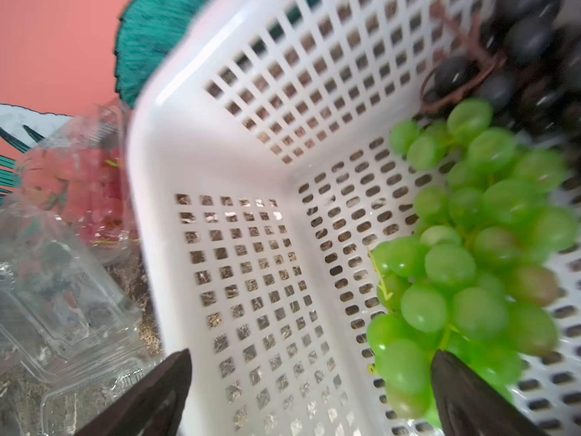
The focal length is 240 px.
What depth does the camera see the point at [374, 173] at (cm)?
17 centimetres.
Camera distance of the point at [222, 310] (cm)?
12 centimetres.
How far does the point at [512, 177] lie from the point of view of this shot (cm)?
11 centimetres.
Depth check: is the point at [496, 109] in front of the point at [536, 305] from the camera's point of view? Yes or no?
No.
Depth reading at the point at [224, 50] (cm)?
12 centimetres.
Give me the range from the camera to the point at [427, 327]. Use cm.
10 centimetres.
